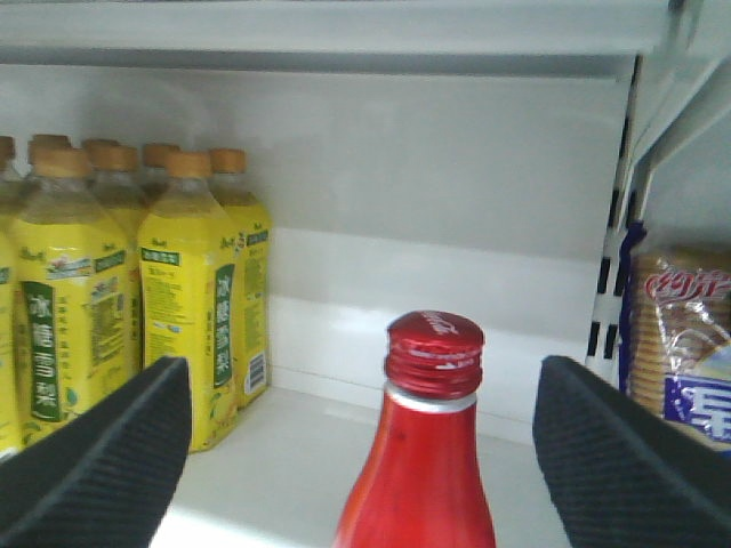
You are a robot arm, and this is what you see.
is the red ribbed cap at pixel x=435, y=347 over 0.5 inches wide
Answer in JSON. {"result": true}
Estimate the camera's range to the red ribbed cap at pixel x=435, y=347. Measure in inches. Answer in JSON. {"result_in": 5.9}
